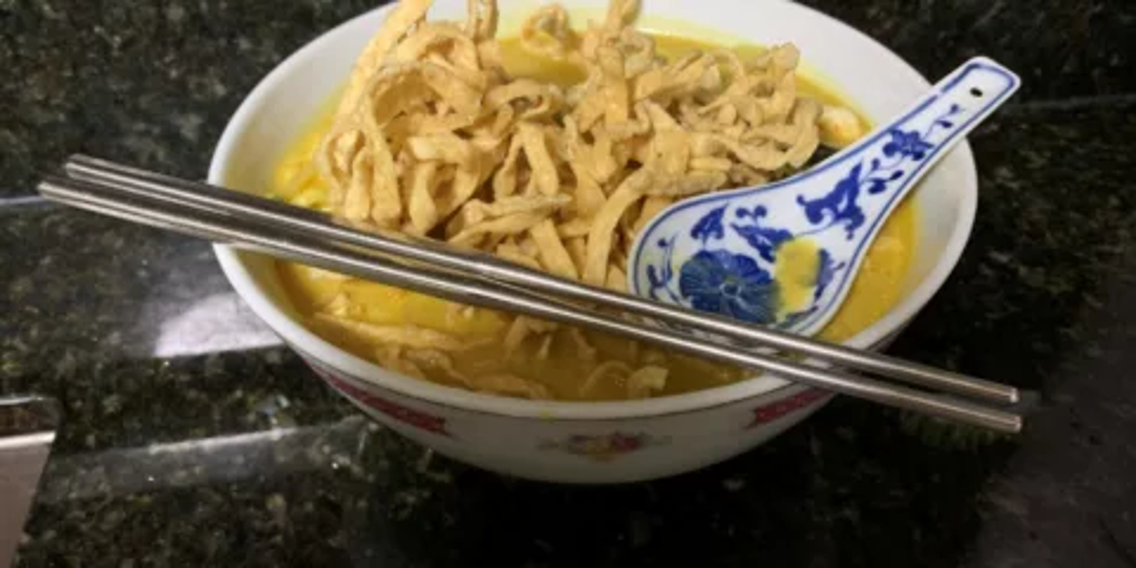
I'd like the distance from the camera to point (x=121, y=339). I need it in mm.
About 510 millimeters
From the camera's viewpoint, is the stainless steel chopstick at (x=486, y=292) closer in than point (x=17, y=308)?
Yes
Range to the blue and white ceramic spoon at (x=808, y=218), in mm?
About 459 millimeters
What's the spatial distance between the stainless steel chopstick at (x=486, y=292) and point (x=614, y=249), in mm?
About 78 millimeters
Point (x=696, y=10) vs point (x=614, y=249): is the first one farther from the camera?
Yes
